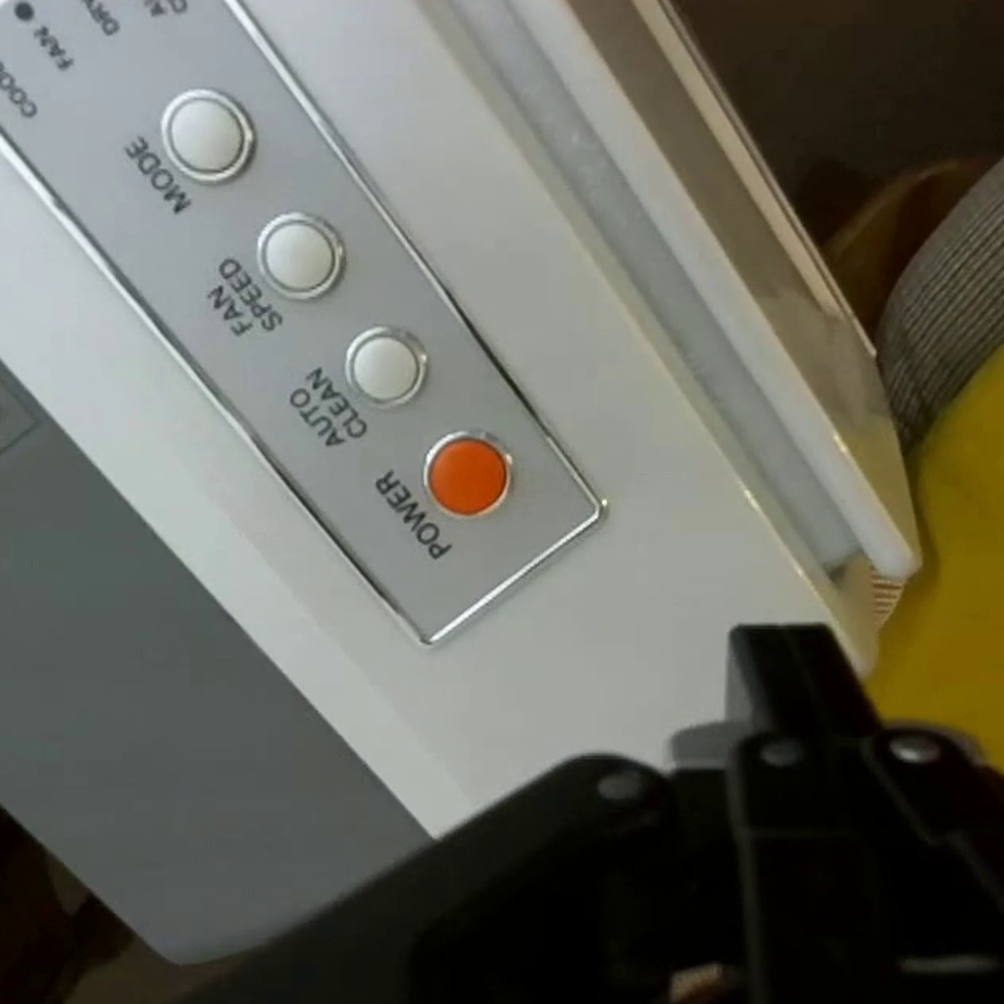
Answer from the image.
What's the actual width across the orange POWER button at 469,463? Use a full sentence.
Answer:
To fit around the orange POWER button at 469,463, the fingers should spread 1.6 centimeters.
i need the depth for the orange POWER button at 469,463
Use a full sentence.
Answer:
From where the picture was taken, the orange POWER button at 469,463 is about 23.1 centimeters away.
